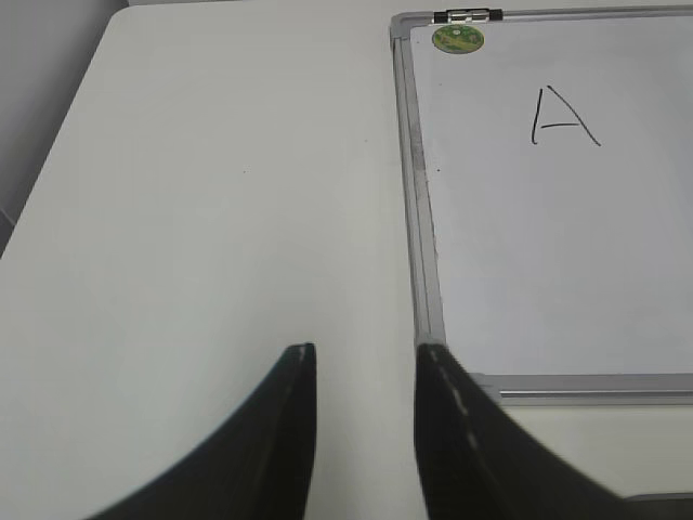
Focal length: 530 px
Estimate the camera's range to the point at (327, 449). Answer in cm. 33.2 centimeters
From where this photo was taken, how far away is the point at (108, 221) in cm? 45.2 centimeters
If I'm looking through this camera, how far away is the point at (88, 501) in cm? 31.9 centimeters
The point at (129, 395) and the point at (327, 449): distance in cm? 13.8 centimeters
